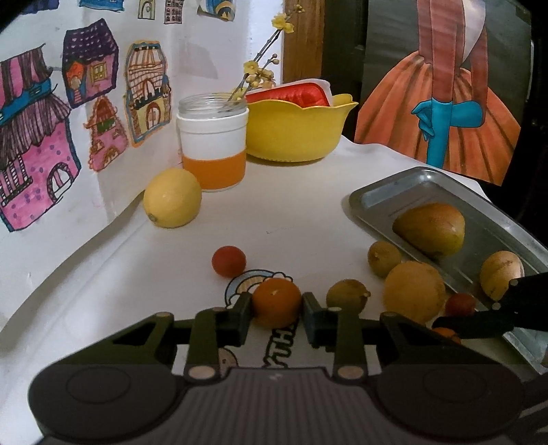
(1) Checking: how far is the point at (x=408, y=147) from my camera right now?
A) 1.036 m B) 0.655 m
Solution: B)
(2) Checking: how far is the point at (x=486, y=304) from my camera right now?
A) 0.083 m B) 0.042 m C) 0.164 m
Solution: C)
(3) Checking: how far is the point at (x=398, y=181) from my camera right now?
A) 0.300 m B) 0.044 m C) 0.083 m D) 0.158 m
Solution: A)
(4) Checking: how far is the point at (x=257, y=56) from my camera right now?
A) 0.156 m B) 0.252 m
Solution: B)
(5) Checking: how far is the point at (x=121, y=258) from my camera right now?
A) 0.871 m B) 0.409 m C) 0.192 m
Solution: C)
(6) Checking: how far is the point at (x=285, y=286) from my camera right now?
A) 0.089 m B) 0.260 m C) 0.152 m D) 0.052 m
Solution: C)
